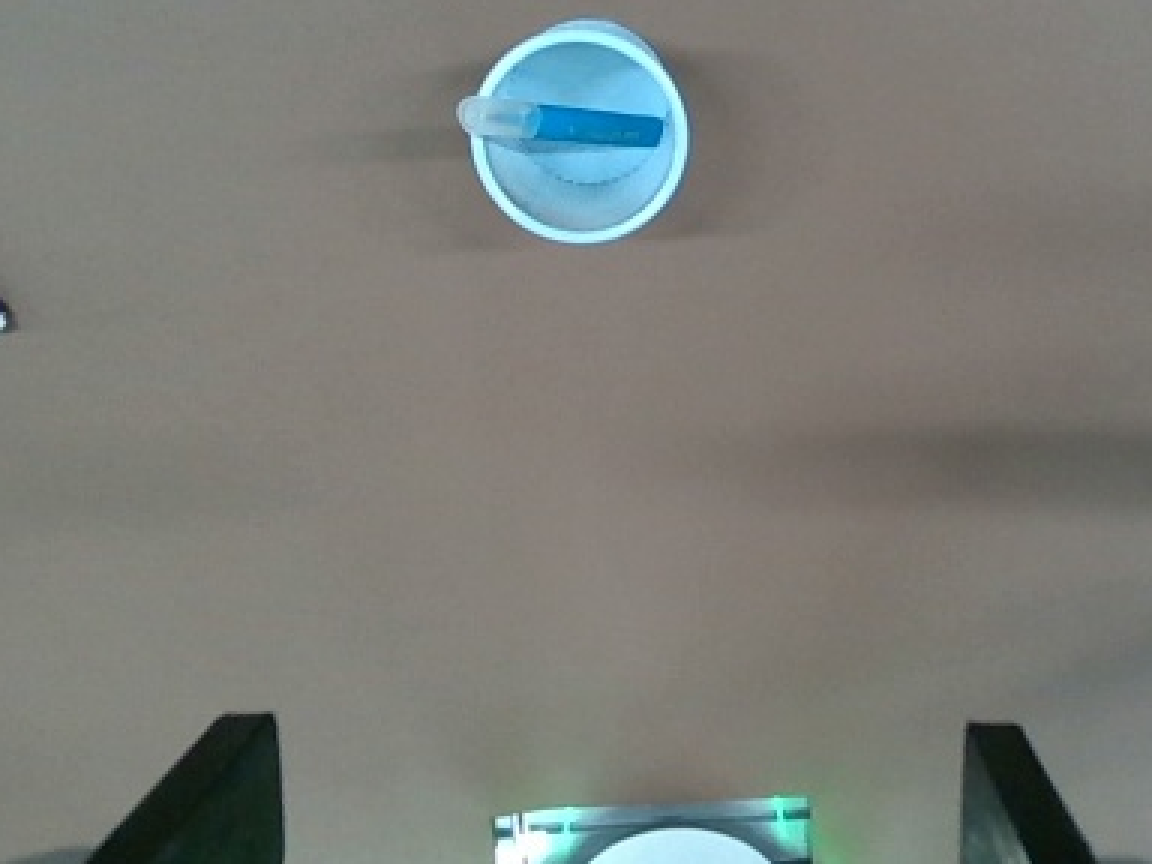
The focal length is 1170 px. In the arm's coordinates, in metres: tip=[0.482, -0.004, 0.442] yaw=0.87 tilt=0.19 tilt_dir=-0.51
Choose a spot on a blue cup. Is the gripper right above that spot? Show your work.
Blue cup: at (586, 196)
Spot straight below the gripper: (644, 222)
Offset right in the picture: about -0.028 m
Offset up in the picture: about 0.000 m
Picture right, in the arm's axes = (cos(yaw), sin(yaw)) = (cos(0.87), sin(0.87)) = (0.645, 0.764)
Picture up, in the arm's axes = (-sin(yaw), cos(yaw)) = (-0.764, 0.645)
Move = offset right * picture right + offset up * picture up = -0.028 * (0.645, 0.764) + 0.000 * (-0.764, 0.645) = (-0.018, -0.021) m
Target = tip + move = (0.482, -0.004) + (-0.018, -0.021) = (0.464, -0.025) m
Length of the move = sqrt((-0.018)^2 + (-0.021)^2) = 0.028 m
Lined up (within 0.02 m)? 0.028 >= 0.02, so no
